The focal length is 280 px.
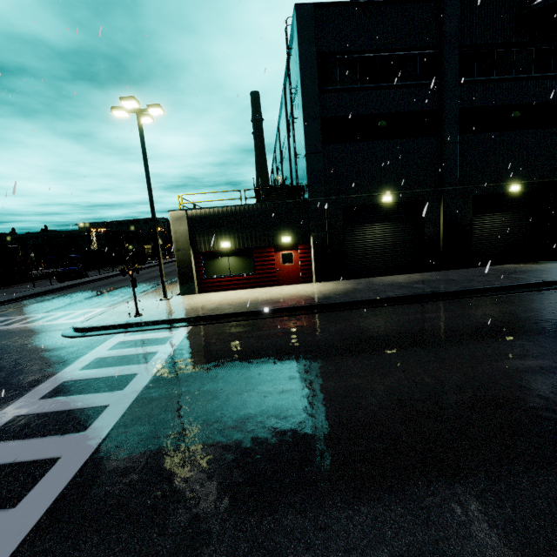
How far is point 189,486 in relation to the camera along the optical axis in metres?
3.66

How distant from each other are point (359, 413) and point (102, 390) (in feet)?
18.8

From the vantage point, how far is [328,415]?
4.86 m

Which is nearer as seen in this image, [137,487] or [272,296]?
[137,487]

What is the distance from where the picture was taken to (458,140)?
16.2m

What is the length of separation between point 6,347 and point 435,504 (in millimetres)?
13823

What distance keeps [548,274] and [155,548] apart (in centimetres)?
1802

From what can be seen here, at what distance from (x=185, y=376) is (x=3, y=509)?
11.5 feet

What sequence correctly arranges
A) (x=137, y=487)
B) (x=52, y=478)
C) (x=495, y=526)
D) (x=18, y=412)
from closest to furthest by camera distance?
(x=495, y=526), (x=137, y=487), (x=52, y=478), (x=18, y=412)

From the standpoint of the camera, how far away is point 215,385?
20.5 feet

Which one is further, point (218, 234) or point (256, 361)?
point (218, 234)

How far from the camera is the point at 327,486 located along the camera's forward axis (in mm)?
3486

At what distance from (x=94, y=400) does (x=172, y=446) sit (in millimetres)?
2787

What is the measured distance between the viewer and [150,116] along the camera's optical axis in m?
15.0

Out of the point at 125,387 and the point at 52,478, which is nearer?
the point at 52,478

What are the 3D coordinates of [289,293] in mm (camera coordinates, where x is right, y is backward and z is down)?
(558, -14273, 781)

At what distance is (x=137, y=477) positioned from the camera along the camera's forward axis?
389 cm

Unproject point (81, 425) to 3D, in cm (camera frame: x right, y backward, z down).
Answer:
(-368, -520, 274)

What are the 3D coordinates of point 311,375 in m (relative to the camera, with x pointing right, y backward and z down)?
(0.74, -6.29, 2.19)

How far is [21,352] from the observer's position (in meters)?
9.56

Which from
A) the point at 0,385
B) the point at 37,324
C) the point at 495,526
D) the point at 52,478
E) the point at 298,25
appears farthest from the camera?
the point at 298,25

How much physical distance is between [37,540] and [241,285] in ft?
45.5

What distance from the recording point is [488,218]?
17.5 metres
